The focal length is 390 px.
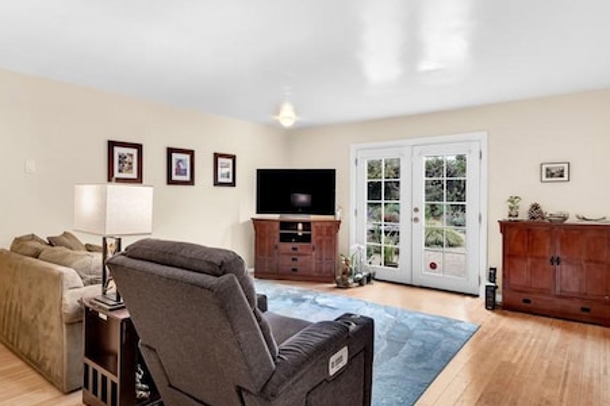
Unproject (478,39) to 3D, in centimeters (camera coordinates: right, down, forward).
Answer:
(124, -117, 278)

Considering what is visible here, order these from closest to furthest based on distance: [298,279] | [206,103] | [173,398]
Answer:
[173,398]
[206,103]
[298,279]

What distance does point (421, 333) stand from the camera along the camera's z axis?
3.63 m

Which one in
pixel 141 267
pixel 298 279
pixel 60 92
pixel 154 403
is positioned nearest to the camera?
pixel 141 267

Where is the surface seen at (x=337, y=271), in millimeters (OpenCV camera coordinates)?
(481, 1023, 5940)

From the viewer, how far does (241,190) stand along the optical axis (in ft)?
19.3

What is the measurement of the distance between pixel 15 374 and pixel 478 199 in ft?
16.1

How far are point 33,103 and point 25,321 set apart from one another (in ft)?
6.81

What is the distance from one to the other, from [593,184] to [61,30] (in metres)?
5.09

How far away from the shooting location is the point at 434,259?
5325 millimetres

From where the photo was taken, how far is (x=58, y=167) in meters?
3.82

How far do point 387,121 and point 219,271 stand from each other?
475 centimetres

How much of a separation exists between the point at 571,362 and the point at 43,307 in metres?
3.85

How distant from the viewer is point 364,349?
77.7 inches

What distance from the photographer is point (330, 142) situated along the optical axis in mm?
6227

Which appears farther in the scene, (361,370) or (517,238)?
(517,238)

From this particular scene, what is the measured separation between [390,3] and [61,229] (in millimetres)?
3663

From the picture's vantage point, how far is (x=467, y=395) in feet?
8.40

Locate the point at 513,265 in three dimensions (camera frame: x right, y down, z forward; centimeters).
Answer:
(226, 68, 436)

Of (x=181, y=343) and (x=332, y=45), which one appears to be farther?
(x=332, y=45)

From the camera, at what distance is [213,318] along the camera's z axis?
4.51 feet

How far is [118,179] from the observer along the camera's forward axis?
14.1 ft

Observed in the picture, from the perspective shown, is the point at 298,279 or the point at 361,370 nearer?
the point at 361,370
